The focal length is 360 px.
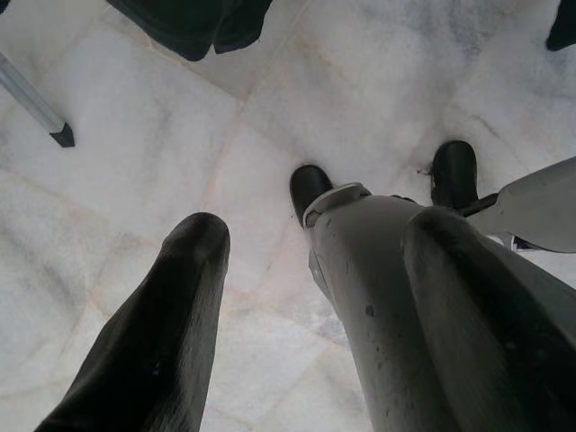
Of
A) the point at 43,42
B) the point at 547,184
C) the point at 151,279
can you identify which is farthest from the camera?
the point at 43,42

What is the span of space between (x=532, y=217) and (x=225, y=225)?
1.201 feet

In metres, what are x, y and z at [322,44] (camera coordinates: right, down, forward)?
(0.049, -0.261, 0.547)

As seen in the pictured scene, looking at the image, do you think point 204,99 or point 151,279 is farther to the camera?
point 204,99

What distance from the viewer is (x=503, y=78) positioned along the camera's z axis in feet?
1.826

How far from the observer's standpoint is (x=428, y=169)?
1.905 ft

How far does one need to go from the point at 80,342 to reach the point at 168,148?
0.384m

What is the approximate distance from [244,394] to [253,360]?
0.072 metres

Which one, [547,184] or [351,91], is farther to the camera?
[351,91]

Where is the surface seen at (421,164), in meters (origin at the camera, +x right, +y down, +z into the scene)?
(0.211, -0.083, 0.579)

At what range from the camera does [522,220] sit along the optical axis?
0.370 metres

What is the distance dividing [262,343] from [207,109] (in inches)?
15.86

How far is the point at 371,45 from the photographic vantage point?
548mm

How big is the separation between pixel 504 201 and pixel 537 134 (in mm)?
261

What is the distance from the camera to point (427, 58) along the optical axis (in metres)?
0.552

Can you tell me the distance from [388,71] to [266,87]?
0.189 meters

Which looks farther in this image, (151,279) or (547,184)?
(547,184)

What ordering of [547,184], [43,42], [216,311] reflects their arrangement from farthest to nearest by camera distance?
[43,42] → [547,184] → [216,311]

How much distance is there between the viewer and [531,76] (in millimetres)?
556

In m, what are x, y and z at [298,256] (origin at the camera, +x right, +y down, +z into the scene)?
(0.013, 0.068, 0.601)

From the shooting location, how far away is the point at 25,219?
1.934ft

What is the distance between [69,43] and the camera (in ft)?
1.763

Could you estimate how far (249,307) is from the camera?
2.020ft
